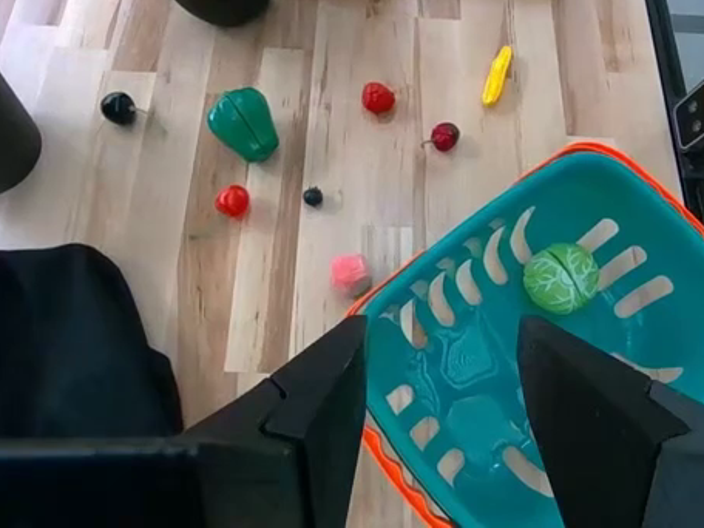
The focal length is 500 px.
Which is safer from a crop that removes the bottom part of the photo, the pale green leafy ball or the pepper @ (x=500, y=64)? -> the pepper
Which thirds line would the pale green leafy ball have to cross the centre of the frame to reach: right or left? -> left
